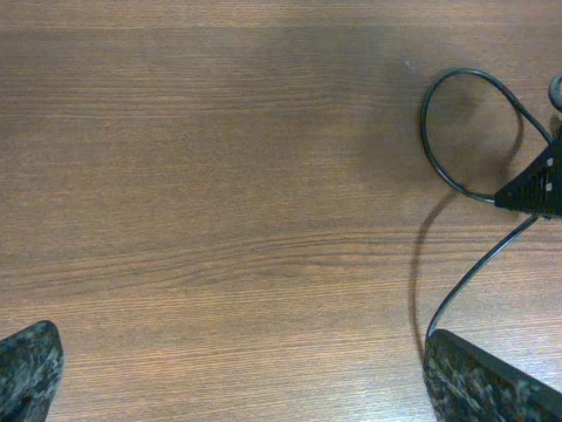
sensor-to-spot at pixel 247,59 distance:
411 mm.
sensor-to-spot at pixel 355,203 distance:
394 mm.
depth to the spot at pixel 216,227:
364 mm.
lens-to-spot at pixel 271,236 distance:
371 mm.
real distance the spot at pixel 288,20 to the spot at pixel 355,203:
221 mm.
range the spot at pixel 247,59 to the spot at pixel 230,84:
37 mm.
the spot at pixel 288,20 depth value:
431 mm.
